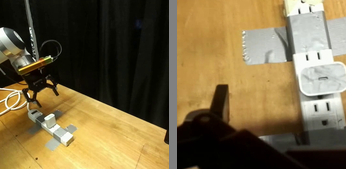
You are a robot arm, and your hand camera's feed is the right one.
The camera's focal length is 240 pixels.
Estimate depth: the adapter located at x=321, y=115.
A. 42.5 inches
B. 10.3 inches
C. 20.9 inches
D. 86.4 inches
B
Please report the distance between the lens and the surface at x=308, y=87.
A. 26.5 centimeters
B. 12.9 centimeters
A
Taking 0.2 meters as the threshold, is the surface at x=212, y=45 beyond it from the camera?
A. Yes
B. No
A
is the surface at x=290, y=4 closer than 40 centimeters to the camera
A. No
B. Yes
B
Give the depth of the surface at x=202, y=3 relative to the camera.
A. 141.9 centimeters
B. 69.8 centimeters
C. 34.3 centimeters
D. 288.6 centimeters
C
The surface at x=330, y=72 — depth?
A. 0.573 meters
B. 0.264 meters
B
